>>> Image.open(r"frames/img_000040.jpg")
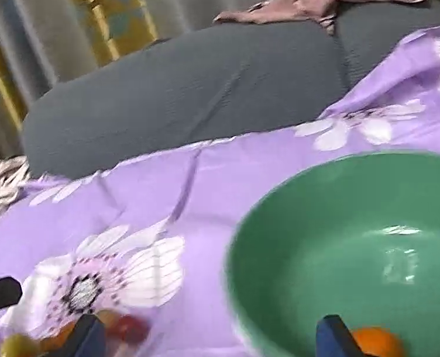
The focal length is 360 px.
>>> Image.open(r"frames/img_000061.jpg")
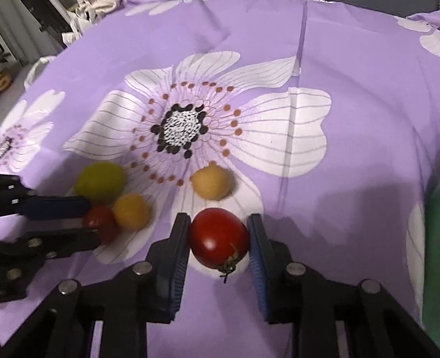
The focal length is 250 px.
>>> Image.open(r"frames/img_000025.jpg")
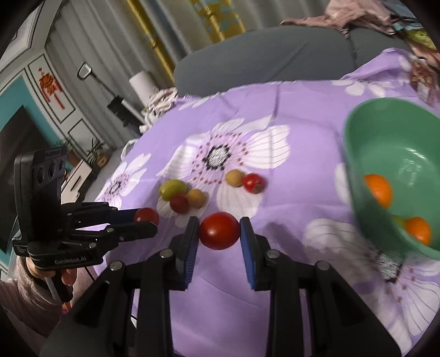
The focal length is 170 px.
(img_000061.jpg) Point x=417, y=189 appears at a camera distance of 4.8 in.
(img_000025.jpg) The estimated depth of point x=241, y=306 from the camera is 4.6 in.
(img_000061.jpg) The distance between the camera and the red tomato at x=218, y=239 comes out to 4.2 in.
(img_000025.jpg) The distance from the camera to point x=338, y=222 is 4.6 in.
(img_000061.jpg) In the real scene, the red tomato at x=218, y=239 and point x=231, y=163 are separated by 3.7 in, point to point.
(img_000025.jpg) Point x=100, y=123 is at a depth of 69.8 in.
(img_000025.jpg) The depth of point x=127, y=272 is 2.5 in.
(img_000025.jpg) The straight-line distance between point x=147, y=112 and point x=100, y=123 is 66.0 in.
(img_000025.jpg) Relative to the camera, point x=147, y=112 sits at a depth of 29.9 in.
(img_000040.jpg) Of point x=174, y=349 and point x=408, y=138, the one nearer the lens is point x=174, y=349.
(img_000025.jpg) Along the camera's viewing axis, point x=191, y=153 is 12.4 in out.
